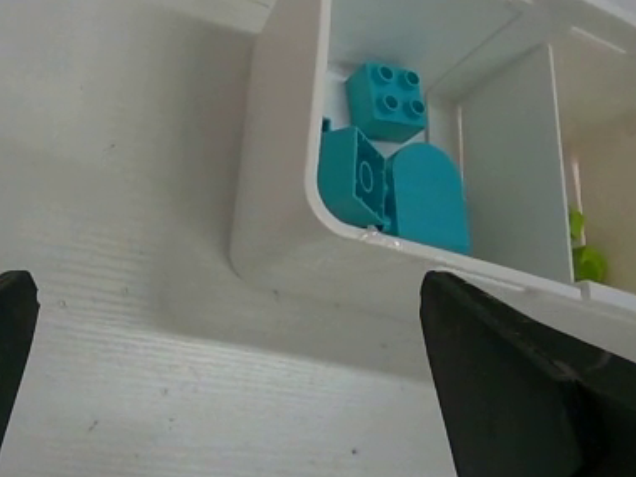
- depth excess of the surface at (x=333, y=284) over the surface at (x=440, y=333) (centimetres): 11.8
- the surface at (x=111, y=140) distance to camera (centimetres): 26.4
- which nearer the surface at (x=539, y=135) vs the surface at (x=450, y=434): surface at (x=450, y=434)
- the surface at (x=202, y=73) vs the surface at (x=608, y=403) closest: surface at (x=608, y=403)
